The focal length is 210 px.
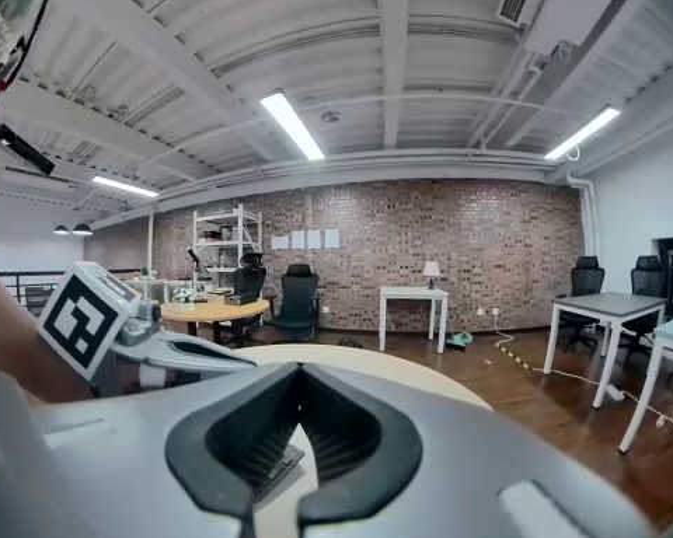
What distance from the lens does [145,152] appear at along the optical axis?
193.3cm

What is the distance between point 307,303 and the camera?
268.9 centimetres

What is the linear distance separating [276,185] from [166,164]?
1.810m

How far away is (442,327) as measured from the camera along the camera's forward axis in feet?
8.116

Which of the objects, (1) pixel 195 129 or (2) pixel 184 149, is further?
(2) pixel 184 149

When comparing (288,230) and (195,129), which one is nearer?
(195,129)

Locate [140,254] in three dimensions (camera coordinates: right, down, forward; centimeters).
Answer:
(-448.2, -30.7, 362.7)

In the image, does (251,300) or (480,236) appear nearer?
(251,300)

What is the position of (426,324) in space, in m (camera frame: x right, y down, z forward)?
(1.338, 0.810, 3.020)

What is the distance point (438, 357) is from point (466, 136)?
3.005 m

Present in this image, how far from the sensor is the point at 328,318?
3265 millimetres

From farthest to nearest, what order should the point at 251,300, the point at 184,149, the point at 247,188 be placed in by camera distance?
the point at 247,188 → the point at 184,149 → the point at 251,300

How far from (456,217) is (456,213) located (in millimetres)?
61

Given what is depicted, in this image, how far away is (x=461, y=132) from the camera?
2475mm

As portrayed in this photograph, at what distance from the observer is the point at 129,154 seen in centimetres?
177.3

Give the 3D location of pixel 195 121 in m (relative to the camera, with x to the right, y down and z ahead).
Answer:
(-1.725, -1.895, 1.948)

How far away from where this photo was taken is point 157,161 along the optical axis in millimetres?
2170

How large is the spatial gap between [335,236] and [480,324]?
2553 millimetres

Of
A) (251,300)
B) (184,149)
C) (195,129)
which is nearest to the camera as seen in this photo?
(251,300)

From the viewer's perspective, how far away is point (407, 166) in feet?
9.577

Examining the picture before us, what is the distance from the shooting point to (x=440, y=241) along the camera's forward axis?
116.12 inches

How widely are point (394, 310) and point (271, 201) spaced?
104.07 inches

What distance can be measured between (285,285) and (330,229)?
3.685 feet
